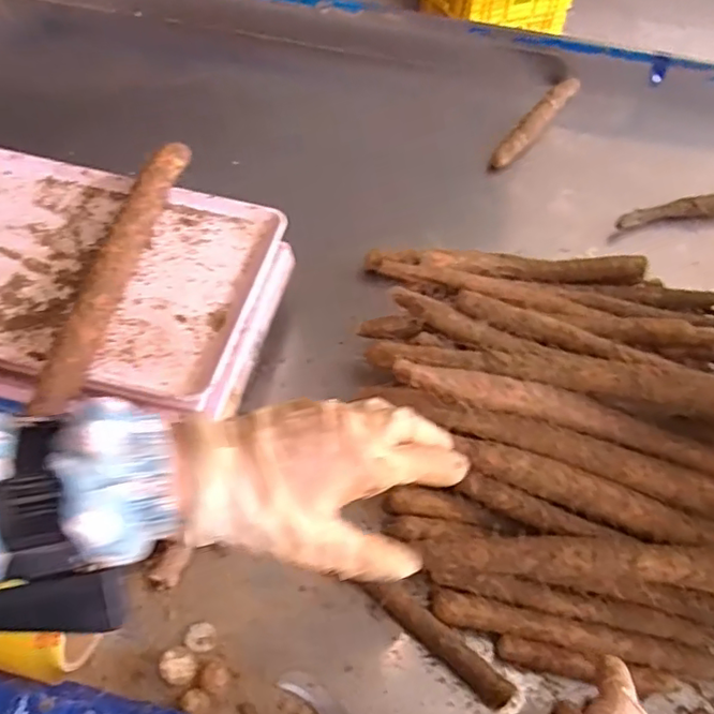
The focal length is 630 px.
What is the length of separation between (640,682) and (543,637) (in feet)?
0.255

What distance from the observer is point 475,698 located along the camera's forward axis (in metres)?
0.484

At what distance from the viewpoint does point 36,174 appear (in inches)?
24.74

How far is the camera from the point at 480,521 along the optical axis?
545 mm

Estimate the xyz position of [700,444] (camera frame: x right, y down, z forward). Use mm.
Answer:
(315, 80, 574)

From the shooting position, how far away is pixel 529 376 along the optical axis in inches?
21.79

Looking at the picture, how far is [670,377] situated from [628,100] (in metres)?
0.777

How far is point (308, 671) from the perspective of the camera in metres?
0.484

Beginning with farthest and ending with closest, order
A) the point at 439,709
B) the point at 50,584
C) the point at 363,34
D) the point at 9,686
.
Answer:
the point at 363,34 → the point at 439,709 → the point at 9,686 → the point at 50,584

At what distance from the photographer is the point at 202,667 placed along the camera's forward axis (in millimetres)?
478

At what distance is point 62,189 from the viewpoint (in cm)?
62.2

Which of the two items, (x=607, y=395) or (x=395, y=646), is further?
(x=607, y=395)

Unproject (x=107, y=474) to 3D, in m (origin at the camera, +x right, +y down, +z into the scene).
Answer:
(-0.109, 0.051, 0.274)

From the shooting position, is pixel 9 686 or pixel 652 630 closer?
pixel 9 686

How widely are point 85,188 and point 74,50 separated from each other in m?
0.716

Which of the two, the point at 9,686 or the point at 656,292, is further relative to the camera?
the point at 656,292

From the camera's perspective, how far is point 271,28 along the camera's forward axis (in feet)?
3.596

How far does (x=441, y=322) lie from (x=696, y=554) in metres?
0.287

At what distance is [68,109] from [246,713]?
1.162 m

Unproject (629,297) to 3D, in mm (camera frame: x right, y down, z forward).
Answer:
(321, -70, 738)

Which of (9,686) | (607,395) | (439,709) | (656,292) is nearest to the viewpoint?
(9,686)

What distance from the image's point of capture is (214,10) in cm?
108.7

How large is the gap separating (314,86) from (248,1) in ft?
0.576
